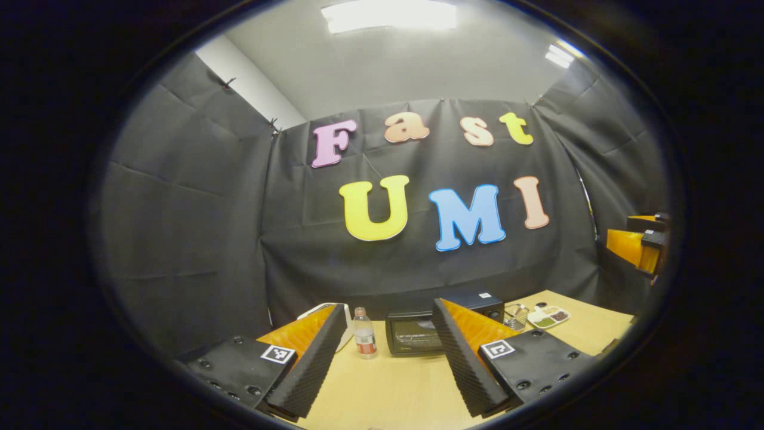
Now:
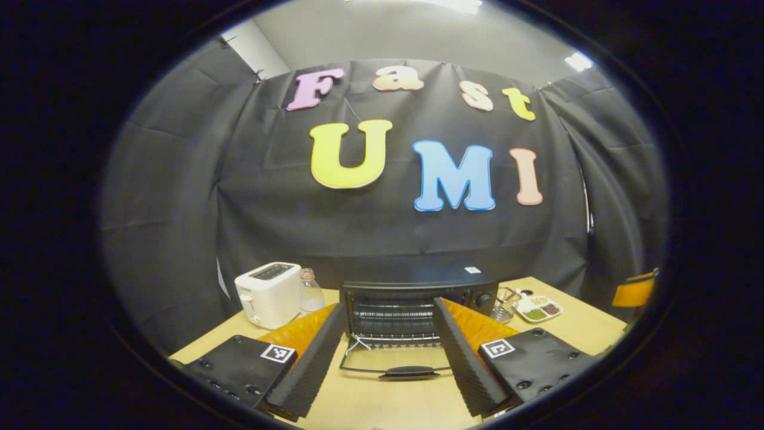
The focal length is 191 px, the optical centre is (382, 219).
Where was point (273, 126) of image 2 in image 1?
[303, 183]
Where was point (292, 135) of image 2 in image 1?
[322, 192]
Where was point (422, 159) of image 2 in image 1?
[438, 206]
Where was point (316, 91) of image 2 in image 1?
[335, 146]
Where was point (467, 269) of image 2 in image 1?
[480, 295]
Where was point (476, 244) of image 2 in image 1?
[492, 271]
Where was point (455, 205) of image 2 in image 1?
[470, 242]
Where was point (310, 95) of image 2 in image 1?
[330, 151]
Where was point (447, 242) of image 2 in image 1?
[467, 273]
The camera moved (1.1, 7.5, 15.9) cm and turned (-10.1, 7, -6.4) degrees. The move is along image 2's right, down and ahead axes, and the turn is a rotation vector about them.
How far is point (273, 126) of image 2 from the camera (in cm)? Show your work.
Same point in image 1: (303, 183)
Lens distortion: too large to triangulate
Estimated depth ≈ 72.4 cm
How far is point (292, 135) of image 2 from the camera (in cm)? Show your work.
Same point in image 1: (322, 192)
Lens distortion: too large to triangulate
Estimated depth ≈ 72.3 cm
